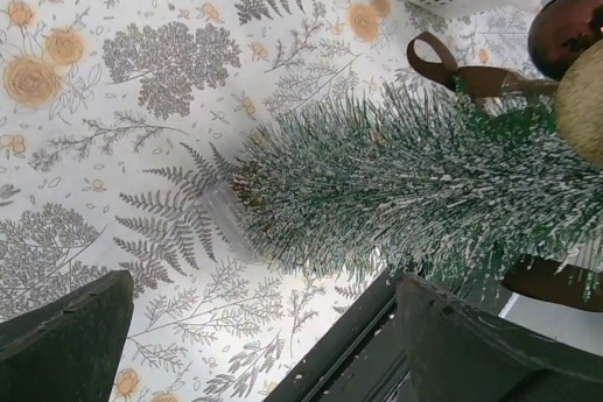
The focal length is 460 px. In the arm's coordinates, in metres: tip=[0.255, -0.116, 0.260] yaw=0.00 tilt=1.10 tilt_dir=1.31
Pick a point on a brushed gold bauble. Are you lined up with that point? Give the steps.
Brushed gold bauble: at (598, 89)
Spot straight below the gripper: (121, 293)
Error right in the picture ~ 0.064 m
Error up in the picture ~ 0.052 m
Picture right, in the arm's axes = (cos(yaw), sin(yaw)) = (cos(0.00), sin(0.00)) = (1.000, 0.000)
Picture up, in the arm's axes = (-sin(yaw), cos(yaw)) = (0.000, 1.000)
Move = error right * picture right + error up * picture up = 0.064 * (1.000, 0.000) + 0.052 * (0.000, 1.000) = (0.064, 0.052) m
Target = tip + move = (0.255, -0.116) + (0.064, 0.052) = (0.319, -0.064) m
Length of the move = sqrt(0.064**2 + 0.052**2) = 0.082 m
Lined up (within 0.02 m)? 0.082 >= 0.02, so no
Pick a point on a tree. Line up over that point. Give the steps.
Tree: at (437, 182)
Spot straight below the gripper: (121, 293)
Error right in the picture ~ 0.105 m
Error up in the picture ~ 0.053 m
Picture right, in the arm's axes = (cos(yaw), sin(yaw)) = (cos(0.00), sin(0.00)) = (1.000, 0.000)
Picture up, in the arm's axes = (-sin(yaw), cos(yaw)) = (0.000, 1.000)
Move = error right * picture right + error up * picture up = 0.105 * (1.000, 0.000) + 0.053 * (0.000, 1.000) = (0.105, 0.053) m
Target = tip + move = (0.255, -0.116) + (0.105, 0.053) = (0.360, -0.063) m
Length of the move = sqrt(0.105**2 + 0.053**2) = 0.118 m
Lined up before moving (within 0.02 m)? 0.118 >= 0.02, so no
